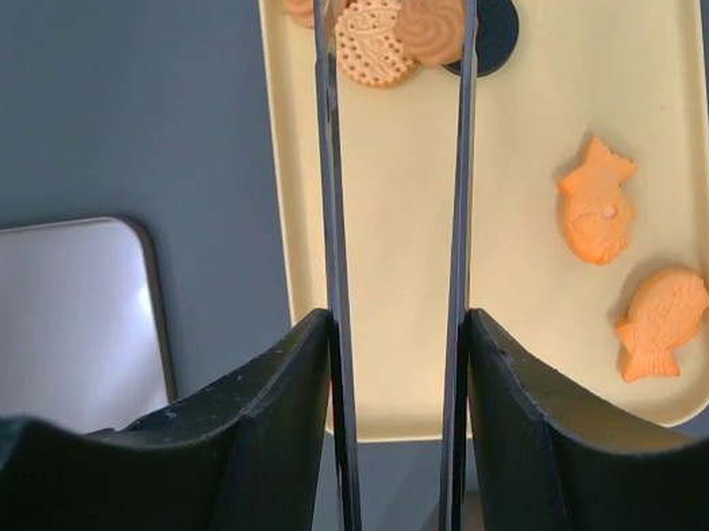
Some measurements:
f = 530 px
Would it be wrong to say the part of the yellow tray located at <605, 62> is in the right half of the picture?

no

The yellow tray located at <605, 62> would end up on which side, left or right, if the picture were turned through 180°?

left

